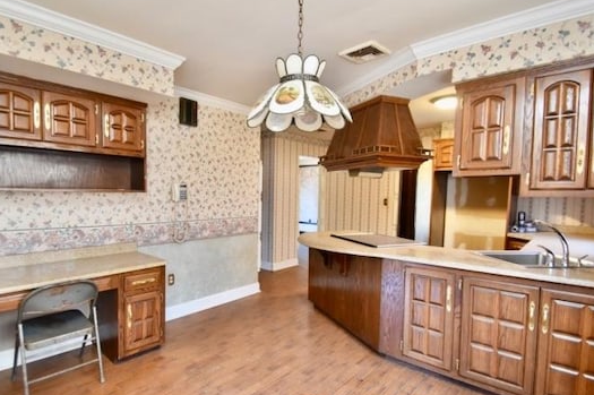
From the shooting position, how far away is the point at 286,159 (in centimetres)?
573

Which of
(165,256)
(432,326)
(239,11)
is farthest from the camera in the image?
(165,256)

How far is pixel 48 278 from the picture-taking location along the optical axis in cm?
216

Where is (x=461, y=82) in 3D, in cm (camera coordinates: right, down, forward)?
(127, -90, 255)

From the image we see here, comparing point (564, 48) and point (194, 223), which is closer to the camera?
point (564, 48)

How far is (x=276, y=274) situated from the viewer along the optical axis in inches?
215

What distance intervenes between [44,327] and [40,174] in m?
1.23

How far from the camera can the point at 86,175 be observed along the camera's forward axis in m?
2.81

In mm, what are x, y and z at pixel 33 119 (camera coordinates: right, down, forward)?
(-1959, -578, 2263)

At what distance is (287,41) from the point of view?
2.56 metres

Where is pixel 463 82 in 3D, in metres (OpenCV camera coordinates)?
(1.28, -0.90, 2.55)

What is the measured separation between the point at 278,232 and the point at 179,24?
394cm

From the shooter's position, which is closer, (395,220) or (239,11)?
(239,11)

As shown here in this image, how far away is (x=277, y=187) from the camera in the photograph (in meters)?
5.60

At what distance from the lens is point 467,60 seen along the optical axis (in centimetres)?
251

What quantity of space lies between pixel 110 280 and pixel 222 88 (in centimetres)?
230

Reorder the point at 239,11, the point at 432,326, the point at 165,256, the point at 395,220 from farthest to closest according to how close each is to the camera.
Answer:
the point at 395,220, the point at 165,256, the point at 432,326, the point at 239,11

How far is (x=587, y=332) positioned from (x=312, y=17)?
2619 millimetres

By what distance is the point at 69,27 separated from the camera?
221 centimetres

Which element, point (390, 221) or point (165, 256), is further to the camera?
point (390, 221)

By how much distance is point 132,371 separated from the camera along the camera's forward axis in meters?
2.46

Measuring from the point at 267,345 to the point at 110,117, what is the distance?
8.15ft

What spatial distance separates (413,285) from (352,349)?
866 mm
